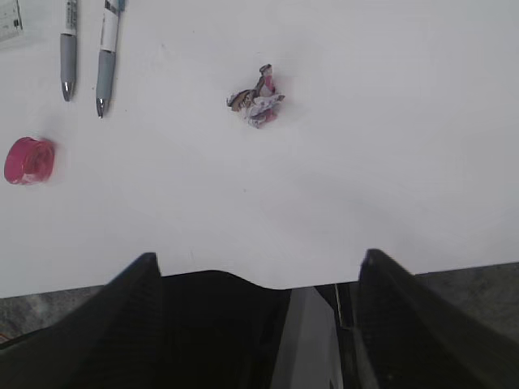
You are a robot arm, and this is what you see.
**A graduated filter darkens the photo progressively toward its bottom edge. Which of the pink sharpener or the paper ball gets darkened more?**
the pink sharpener

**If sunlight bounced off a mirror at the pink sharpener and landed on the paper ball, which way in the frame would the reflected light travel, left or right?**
right

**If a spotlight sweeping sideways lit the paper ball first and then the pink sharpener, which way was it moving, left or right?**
left

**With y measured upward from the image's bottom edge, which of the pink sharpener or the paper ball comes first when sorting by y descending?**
the paper ball

